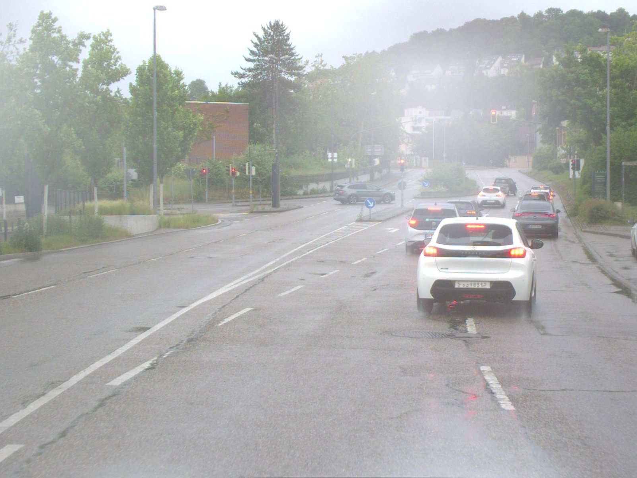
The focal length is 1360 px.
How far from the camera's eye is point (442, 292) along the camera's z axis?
19.0 metres

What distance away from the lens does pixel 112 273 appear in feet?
94.9

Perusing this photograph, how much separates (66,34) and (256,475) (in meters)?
38.0

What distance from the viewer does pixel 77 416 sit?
992 centimetres

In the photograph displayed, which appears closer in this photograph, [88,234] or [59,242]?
[59,242]

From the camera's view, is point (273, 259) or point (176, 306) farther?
point (273, 259)

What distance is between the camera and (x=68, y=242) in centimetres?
4054

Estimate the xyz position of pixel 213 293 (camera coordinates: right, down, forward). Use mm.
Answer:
(-1781, 912, 23149)

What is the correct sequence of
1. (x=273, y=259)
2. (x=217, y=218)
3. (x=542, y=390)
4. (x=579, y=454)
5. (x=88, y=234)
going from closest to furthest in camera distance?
(x=579, y=454)
(x=542, y=390)
(x=273, y=259)
(x=88, y=234)
(x=217, y=218)

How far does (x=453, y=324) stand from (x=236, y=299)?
4799 mm

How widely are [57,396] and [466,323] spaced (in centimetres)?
912

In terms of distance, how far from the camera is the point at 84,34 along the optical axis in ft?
146

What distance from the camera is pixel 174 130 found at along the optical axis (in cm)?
6252

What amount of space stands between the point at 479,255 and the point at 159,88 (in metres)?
44.9

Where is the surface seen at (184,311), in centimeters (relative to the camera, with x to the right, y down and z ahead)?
(-187, 101, 1914)

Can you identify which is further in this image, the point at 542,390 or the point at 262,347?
the point at 262,347

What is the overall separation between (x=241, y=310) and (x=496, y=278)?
3642 mm

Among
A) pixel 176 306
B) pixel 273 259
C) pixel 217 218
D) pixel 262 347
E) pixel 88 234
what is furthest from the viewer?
pixel 217 218

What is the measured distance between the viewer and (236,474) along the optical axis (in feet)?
25.6

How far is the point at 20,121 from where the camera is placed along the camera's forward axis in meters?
38.7

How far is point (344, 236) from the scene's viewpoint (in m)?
48.9

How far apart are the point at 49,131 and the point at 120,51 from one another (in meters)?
6.64

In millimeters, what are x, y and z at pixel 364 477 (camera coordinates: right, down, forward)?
(270, 1369, 7902)
